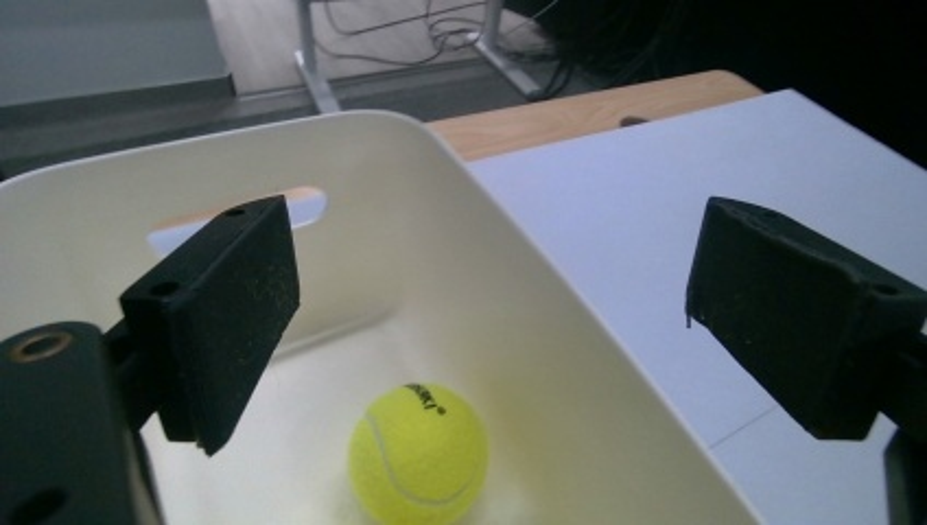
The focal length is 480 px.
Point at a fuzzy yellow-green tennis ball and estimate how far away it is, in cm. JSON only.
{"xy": [420, 447], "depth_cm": 21.3}
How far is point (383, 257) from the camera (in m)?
0.29
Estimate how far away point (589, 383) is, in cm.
17.2
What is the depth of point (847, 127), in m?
0.59
